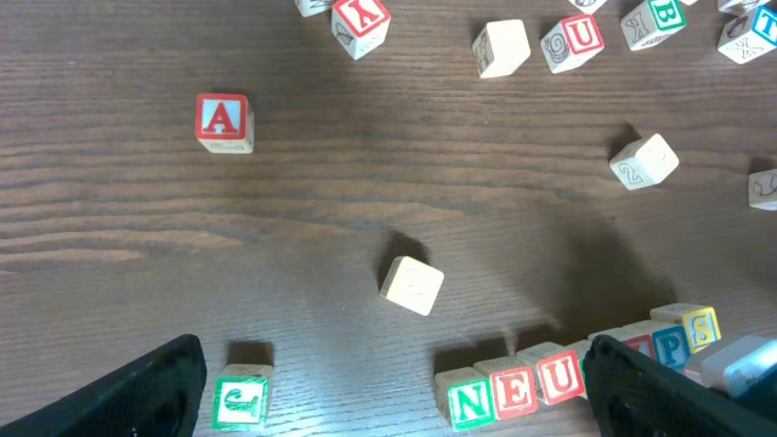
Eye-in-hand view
Prompt: From the wrist camera, does the plain cube near (500, 46) show up left or right of the gripper?
Response: right

Prompt: Which direction and how far sideways to align the fingertips with the plain-faced cube near (646, 162)? (in millimeters) No need to be exact.
Response: 195 mm right

Prompt: how far do the fingers have to go forward to get to the plain-faced cube near (646, 162)
(in millimeters) No need to be exact.
Response: 217 mm

